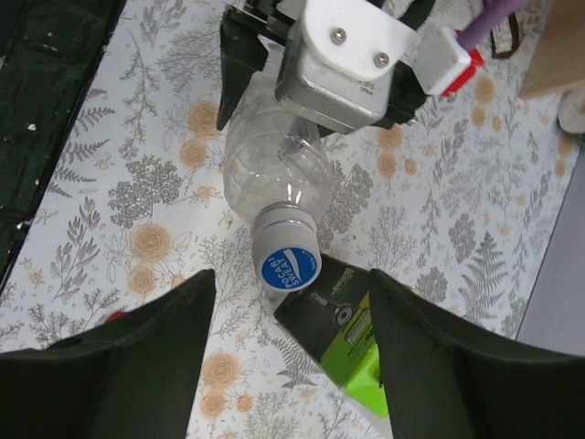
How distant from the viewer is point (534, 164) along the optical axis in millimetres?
579

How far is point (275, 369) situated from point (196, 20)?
1.355 ft

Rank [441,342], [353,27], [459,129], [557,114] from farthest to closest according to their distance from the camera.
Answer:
[557,114], [459,129], [353,27], [441,342]

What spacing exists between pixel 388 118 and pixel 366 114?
0.064 ft

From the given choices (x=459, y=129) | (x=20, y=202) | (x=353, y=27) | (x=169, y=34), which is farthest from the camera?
(x=459, y=129)

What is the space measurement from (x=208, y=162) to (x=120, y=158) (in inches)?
3.54

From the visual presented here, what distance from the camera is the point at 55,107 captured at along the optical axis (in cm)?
34.6

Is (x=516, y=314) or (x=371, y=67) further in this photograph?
(x=516, y=314)

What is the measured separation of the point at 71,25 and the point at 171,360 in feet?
1.275

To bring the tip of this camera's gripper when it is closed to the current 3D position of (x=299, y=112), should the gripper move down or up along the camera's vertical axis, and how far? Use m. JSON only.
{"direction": "up", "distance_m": 0.065}

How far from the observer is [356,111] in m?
0.140

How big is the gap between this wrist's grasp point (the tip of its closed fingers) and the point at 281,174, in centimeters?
5.1

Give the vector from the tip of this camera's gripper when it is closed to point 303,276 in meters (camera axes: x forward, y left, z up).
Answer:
(0.012, -0.006, -0.005)

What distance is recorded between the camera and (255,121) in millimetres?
204

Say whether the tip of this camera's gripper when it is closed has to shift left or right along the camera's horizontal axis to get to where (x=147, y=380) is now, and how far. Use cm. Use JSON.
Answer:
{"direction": "left", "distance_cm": 2.9}

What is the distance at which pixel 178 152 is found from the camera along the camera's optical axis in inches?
15.20

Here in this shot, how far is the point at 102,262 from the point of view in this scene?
0.370 meters

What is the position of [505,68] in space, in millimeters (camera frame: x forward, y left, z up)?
(539, -322, 236)

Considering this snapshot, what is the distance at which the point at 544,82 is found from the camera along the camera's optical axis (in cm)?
52.1

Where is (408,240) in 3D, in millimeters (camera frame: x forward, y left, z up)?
(503, -162, -25)

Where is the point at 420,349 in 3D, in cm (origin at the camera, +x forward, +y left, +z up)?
(7.6, -2.7, -2.7)

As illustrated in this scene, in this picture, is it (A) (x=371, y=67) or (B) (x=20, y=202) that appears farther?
(B) (x=20, y=202)

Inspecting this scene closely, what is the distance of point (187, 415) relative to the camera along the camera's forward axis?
9.9 centimetres

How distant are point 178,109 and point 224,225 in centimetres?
13.5

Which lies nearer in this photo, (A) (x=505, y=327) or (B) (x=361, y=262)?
(B) (x=361, y=262)

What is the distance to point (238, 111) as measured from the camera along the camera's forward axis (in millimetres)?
243

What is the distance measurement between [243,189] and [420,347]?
0.131 m
